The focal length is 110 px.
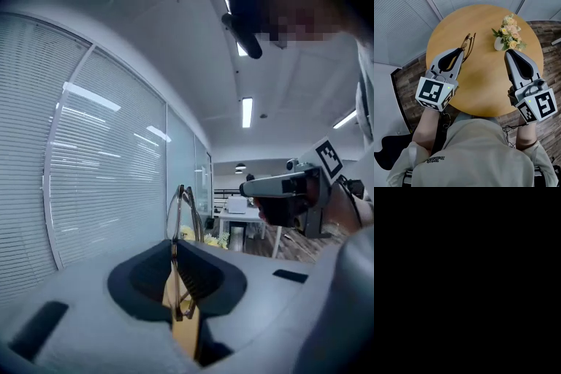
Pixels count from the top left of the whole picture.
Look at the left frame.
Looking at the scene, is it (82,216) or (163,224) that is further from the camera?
(163,224)

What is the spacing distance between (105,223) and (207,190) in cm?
292.5

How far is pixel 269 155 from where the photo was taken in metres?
3.319

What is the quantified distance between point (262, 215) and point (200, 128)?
10.044 feet

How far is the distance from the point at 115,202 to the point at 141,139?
24.45 inches

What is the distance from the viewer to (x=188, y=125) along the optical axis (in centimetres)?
198.5

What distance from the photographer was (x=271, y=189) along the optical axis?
148mm

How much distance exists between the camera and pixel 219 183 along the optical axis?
582.7cm

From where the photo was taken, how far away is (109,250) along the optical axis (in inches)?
23.66

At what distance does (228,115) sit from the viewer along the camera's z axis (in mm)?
2800

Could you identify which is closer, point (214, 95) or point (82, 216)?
point (82, 216)

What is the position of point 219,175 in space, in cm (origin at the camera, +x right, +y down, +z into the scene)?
(172.7, -59.6, 579.8)

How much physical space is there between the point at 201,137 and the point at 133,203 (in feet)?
8.385

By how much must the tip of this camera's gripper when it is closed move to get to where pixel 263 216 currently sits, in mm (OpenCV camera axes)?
(156, 4, 83)

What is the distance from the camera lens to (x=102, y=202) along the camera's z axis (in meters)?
0.591

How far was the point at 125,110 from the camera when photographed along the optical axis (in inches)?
28.78

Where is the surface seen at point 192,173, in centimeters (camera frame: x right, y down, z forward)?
(10.7, -25.9, 210.5)

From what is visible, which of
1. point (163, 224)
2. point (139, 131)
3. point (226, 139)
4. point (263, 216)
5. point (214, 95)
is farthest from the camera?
point (226, 139)

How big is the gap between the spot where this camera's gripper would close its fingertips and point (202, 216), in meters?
2.718

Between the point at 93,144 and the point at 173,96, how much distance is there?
5.292ft

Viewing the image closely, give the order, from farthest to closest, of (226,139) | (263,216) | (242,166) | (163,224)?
1. (242,166)
2. (226,139)
3. (163,224)
4. (263,216)

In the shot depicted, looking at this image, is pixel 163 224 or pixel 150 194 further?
pixel 163 224

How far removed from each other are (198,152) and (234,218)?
5.392 feet

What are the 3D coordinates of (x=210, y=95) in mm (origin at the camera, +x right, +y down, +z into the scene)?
(639, -2219, 2232)

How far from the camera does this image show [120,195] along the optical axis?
2.379 feet

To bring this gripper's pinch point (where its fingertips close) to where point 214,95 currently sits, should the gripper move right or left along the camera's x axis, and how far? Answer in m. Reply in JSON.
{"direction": "right", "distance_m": 0.738}

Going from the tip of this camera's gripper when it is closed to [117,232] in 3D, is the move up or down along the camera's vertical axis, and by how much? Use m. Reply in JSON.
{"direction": "down", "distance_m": 0.292}
